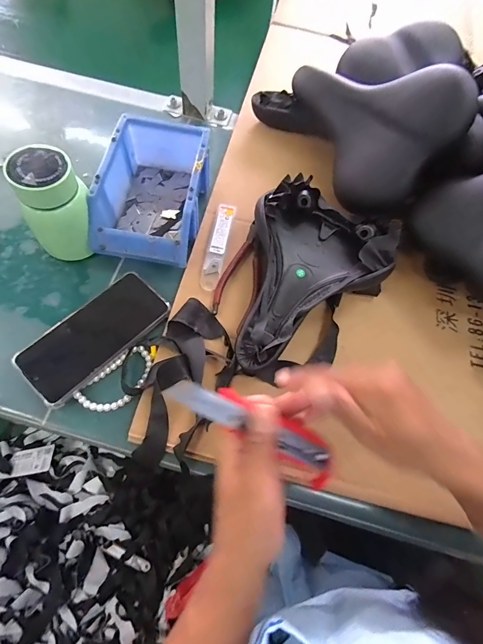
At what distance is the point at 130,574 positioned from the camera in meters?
0.881

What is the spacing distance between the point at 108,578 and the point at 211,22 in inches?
46.92

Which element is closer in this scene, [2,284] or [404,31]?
[2,284]

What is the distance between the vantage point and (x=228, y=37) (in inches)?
33.57

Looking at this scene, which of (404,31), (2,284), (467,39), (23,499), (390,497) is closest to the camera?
(390,497)

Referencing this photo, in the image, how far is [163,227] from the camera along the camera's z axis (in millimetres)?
449

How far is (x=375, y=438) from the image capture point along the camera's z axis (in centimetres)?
23.8

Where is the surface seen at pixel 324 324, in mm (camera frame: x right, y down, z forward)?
(99, 3, 406)

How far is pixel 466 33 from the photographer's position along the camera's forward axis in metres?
0.706

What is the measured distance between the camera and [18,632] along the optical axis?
2.584 feet

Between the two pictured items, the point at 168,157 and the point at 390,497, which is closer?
the point at 390,497

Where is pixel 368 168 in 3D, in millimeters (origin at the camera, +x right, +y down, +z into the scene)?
(160, -194, 424)

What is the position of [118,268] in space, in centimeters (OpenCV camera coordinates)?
(-15.6, -6.9, 42.1)

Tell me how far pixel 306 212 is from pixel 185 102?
0.291 m

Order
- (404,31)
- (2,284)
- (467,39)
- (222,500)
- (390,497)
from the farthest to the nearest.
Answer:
(467,39) → (404,31) → (2,284) → (390,497) → (222,500)

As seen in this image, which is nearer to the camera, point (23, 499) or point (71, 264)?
point (71, 264)

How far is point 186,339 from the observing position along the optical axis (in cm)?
37.5

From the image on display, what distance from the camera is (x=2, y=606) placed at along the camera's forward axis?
2.466 ft

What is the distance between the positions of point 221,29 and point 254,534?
1077 mm

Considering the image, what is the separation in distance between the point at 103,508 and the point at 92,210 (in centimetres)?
87.5

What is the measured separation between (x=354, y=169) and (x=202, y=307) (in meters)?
0.269

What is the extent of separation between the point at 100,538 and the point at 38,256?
84.1cm

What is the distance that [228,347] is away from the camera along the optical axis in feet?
1.240
